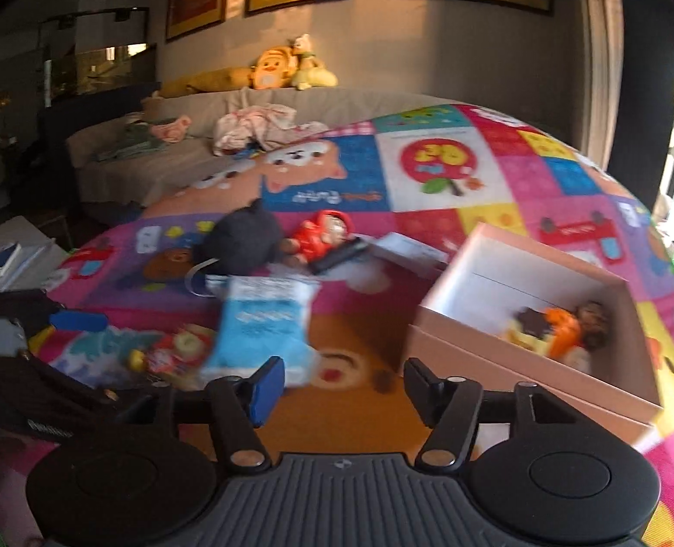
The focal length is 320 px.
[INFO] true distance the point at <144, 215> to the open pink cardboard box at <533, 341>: 537 millimetres
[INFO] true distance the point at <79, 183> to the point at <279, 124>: 1404 millimetres
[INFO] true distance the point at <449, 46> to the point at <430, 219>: 1185 millimetres
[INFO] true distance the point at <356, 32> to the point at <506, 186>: 1323 millimetres
